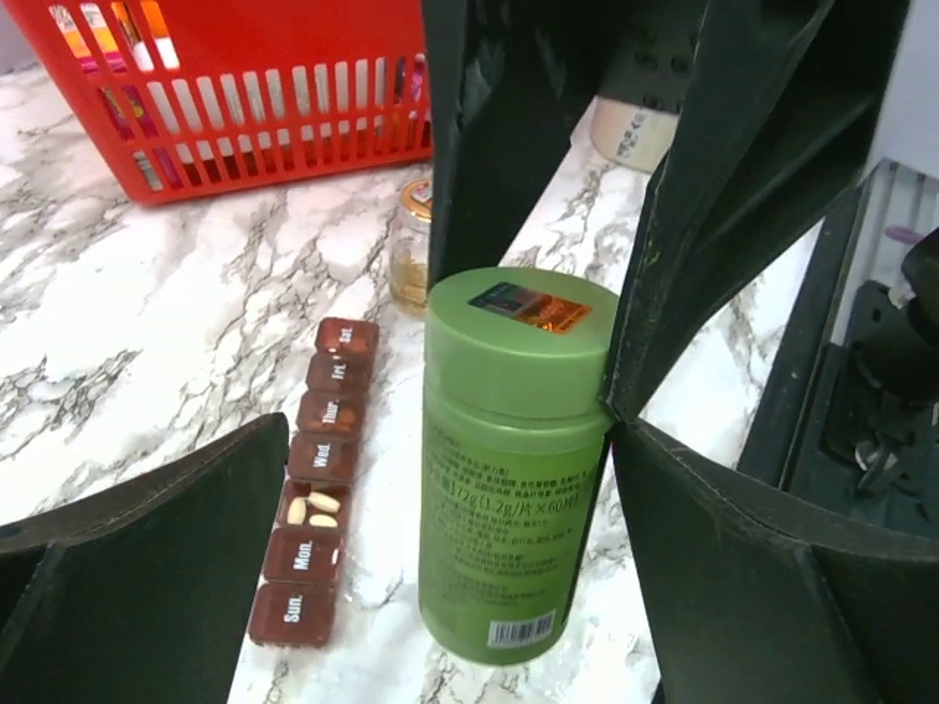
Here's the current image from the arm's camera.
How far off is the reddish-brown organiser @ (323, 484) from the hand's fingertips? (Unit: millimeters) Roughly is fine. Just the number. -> 200
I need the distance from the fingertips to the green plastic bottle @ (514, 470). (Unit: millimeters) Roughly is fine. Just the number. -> 26
